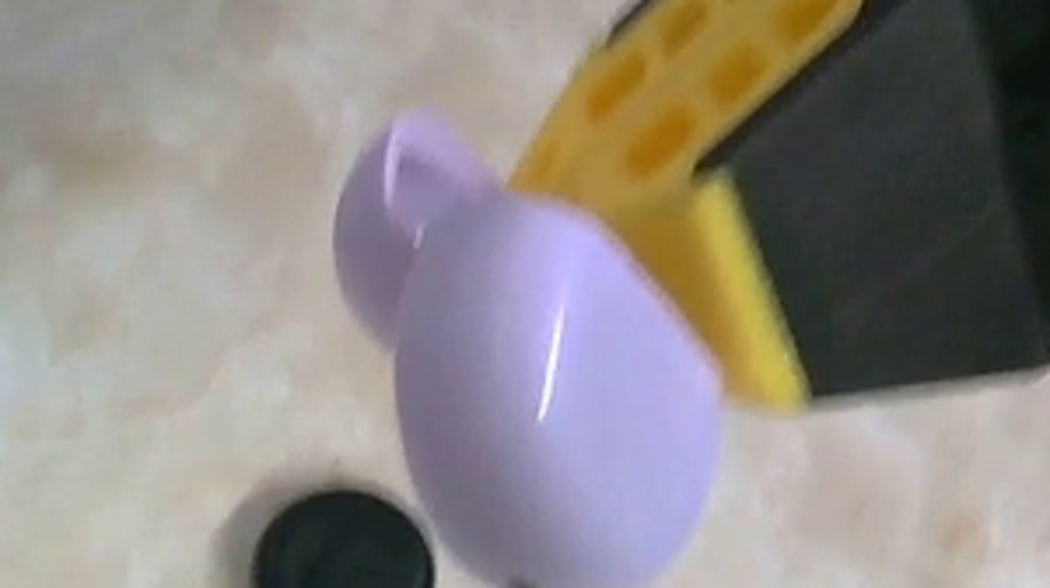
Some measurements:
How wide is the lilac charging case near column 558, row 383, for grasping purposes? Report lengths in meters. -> About 0.029 m.
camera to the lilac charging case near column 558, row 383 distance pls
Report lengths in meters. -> About 0.129 m.
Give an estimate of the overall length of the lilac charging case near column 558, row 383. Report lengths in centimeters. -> About 5.3 cm.
